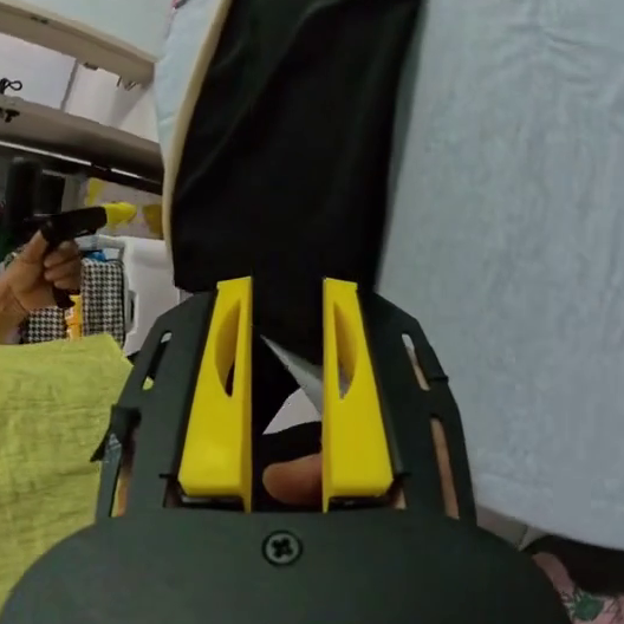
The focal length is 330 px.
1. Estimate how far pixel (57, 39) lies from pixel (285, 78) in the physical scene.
About 297.7 cm apart.
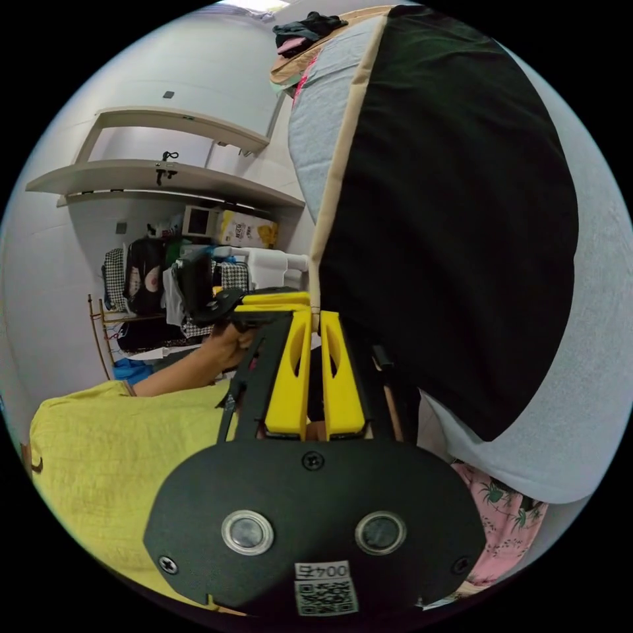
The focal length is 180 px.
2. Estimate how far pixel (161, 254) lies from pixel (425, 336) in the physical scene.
About 178.9 cm apart.
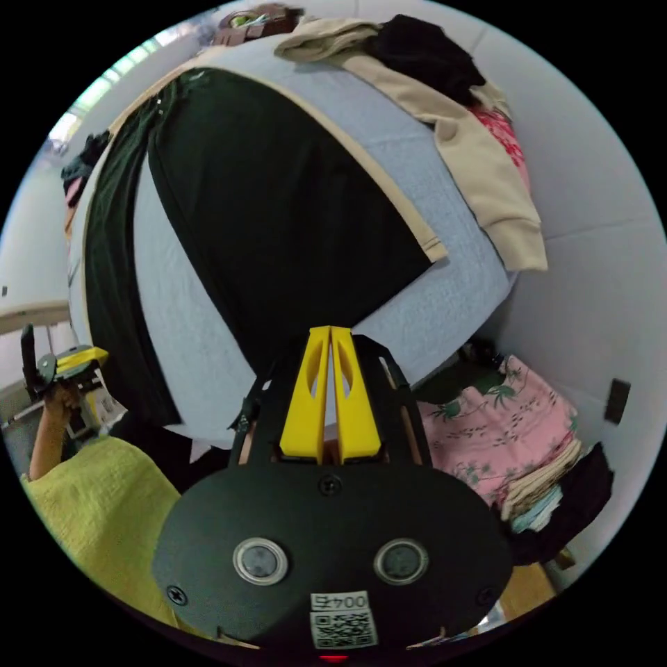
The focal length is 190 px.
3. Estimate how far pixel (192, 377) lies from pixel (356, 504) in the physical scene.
About 35.7 cm apart.
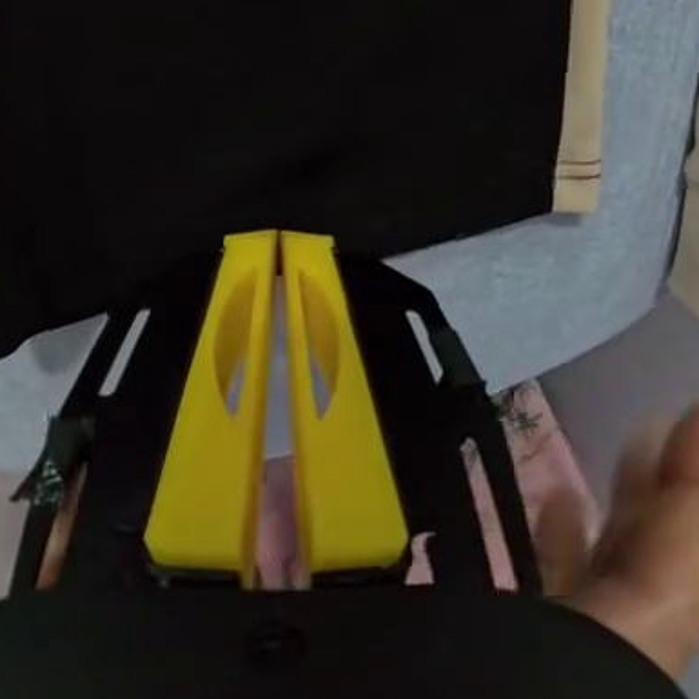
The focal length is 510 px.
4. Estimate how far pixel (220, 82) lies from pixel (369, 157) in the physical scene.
About 7.4 cm apart.
